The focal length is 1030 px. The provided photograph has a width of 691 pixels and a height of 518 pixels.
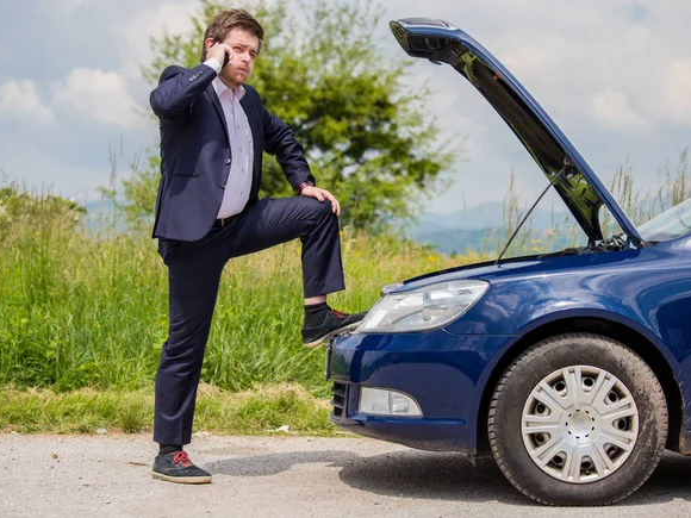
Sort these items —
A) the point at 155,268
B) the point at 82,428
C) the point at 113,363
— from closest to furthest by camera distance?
the point at 82,428
the point at 113,363
the point at 155,268

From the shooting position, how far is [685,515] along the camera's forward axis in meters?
4.20

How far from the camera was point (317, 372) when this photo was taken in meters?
7.47

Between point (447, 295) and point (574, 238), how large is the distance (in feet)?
16.7

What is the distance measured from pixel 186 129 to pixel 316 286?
97 centimetres

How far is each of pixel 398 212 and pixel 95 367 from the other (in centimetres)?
2069

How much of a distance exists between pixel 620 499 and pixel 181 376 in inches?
83.4

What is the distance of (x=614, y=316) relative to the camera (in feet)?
14.0

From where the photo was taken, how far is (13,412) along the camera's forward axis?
6.37 metres

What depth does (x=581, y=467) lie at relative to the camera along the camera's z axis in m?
4.30

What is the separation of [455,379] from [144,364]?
12.3ft

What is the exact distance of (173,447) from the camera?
5.02 meters

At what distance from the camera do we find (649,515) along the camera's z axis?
166 inches

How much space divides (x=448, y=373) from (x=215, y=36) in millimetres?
2004

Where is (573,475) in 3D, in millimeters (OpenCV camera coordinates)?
(952, 905, 4293)

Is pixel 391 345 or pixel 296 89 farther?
pixel 296 89

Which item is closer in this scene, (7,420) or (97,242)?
(7,420)

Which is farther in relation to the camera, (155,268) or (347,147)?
(347,147)

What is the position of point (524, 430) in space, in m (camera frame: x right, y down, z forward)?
(0.74, 0.71, 4.27)

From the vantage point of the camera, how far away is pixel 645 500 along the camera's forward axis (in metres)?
4.47

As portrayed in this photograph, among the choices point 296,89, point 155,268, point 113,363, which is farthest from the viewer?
point 296,89

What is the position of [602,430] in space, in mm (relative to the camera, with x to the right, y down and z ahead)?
(1067, 713, 4276)

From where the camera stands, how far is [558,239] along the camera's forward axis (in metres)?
9.51
